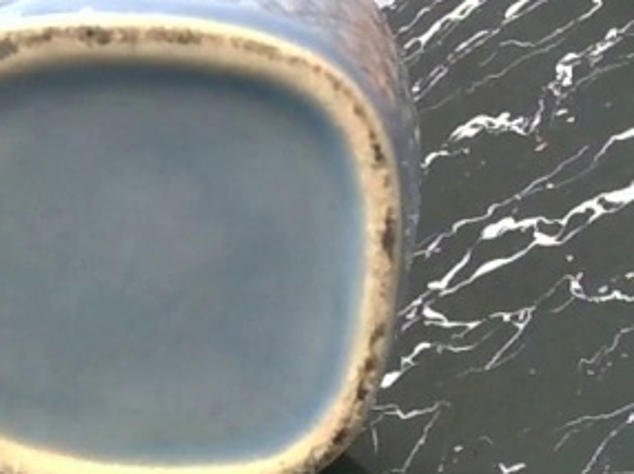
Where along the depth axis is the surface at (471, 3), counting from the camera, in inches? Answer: About 28.0 inches
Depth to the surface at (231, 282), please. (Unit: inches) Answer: About 2.9 inches
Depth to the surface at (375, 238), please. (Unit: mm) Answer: About 76 millimetres
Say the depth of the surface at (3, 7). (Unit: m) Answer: About 0.069 metres
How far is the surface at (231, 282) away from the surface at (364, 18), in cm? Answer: About 3.3 centimetres
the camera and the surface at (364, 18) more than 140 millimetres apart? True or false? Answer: False
